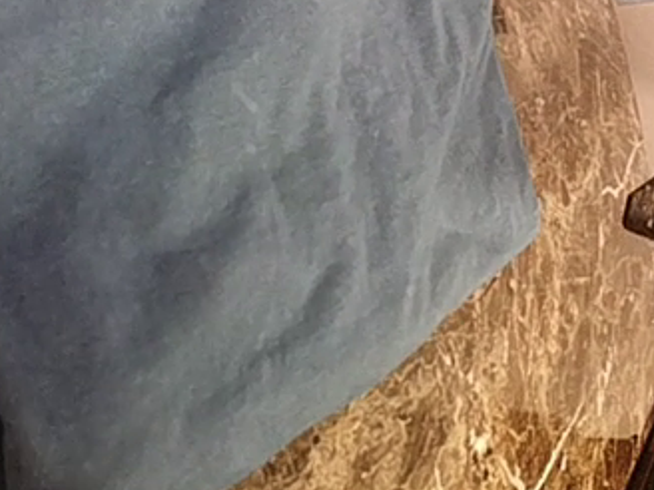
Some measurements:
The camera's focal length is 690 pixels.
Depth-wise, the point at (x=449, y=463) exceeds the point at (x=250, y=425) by 10.6 centimetres.
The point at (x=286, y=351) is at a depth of 15.7 centimetres.
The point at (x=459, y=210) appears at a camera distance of 23.7 centimetres.
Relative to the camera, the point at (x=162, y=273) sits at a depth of 13.3 centimetres.
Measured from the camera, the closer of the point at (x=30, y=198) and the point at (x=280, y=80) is the point at (x=30, y=198).
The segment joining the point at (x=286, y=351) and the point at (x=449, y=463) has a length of 12.5 centimetres.
